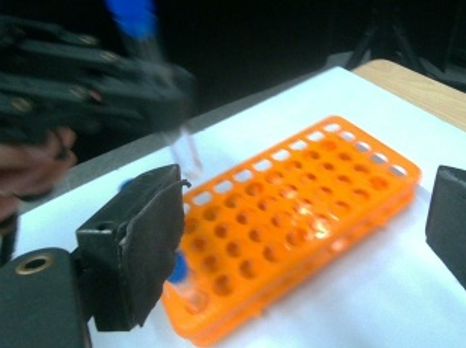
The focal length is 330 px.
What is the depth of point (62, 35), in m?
0.182
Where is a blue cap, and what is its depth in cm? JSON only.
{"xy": [141, 8], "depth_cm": 13.1}
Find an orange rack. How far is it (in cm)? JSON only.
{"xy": [281, 214], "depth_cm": 28.4}
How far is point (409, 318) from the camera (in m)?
0.252
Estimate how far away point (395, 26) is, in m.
1.392
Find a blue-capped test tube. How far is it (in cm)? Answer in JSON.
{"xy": [142, 42], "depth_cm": 14.3}
